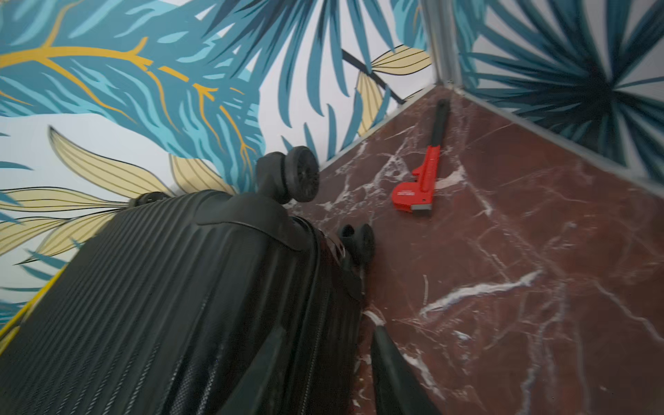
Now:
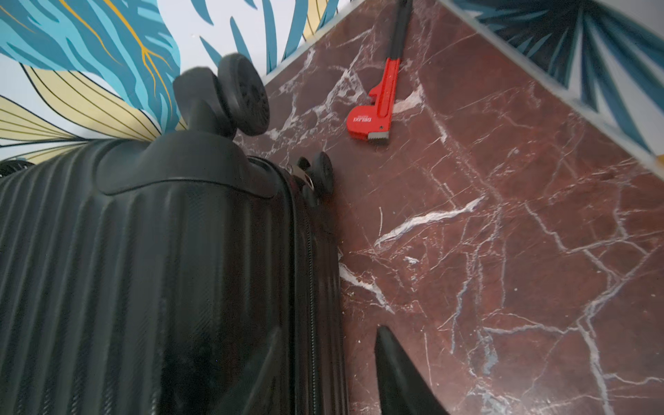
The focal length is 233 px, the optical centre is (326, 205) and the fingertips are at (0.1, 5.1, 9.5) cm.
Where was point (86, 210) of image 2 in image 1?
[184, 232]
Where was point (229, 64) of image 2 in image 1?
[293, 153]
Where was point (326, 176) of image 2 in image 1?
[365, 243]
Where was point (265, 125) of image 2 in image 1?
[311, 195]
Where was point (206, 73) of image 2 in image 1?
[276, 156]
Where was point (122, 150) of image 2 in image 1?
[216, 198]
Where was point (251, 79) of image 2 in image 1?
[308, 163]
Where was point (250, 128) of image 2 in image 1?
[299, 197]
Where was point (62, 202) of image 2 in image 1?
[174, 224]
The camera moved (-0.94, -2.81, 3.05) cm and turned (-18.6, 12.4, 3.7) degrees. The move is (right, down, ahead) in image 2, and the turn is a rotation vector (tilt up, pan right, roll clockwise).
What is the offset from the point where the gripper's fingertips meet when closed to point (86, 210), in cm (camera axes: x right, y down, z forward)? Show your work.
In image 1: (184, 232)
Lens distortion: small
Without the rotation = (184, 232) rotated by (18.6, -12.4, -3.7) degrees = (101, 166)
Parallax in y = 166 - 210 = -44 px
Pixels from centre = 166 - 205 = -39 px
Depth = (focal length × move down - pixels from centre × move ahead) / parallax = (233 × (-2.81) - (-39) × 3.05) / (-44) = (-654.73 - (-118.95)) / (-44) = -535.78 / (-44) = 12.2 cm
Right of the camera = (x - centre x) × depth / focal length = (86 - 326) × 12.2 / 233 = -12.6 cm
Down from the camera = (y - centre y) × depth / focal length = (210 - 205) × 12.2 / 233 = 0.3 cm
Offset = (right, down, depth) - fingertips = (-12.6, 0.3, 12.2) - (0.1, 5.1, 9.5) = (-12.7, -4.8, 2.7) cm
If I closed now, would that point be between the fingertips? no
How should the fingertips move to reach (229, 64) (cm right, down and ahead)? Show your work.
In image 1: (293, 153)
Lens distortion: small, but non-square pixels can throw off triangulation
Depth ≈ 15.2 cm
Right of the camera ≈ -6.4 cm
Down from the camera ≈ -8.6 cm
Offset = (right, down, depth) - fingertips = (-6.4, -8.6, 15.2) - (0.1, 5.1, 9.5) = (-6.5, -13.7, 5.7) cm
If I closed now, would that point be between the fingertips? no
